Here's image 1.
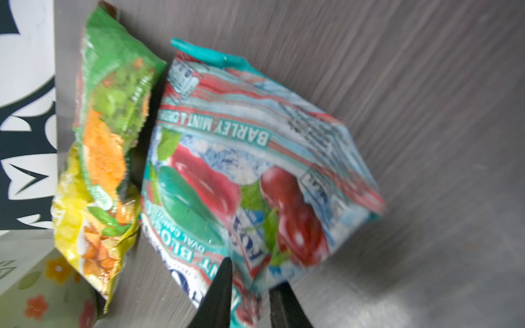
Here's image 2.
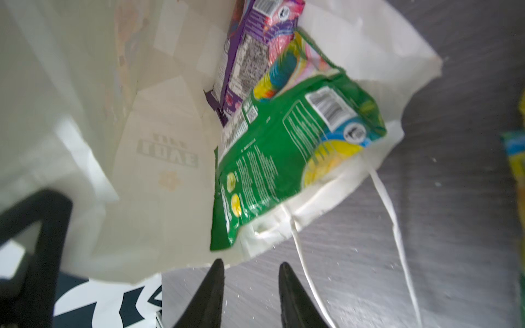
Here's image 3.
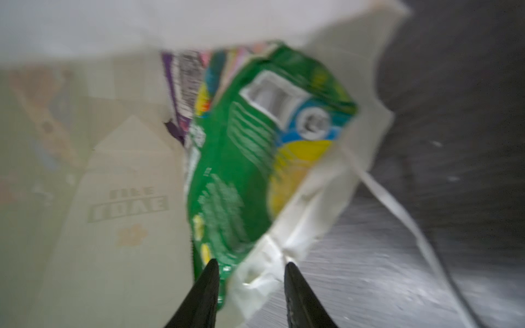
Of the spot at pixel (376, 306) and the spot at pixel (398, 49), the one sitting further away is the spot at pixel (376, 306).
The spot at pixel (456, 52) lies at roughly 6.6cm from the camera.
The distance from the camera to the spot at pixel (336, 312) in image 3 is 13.2cm.
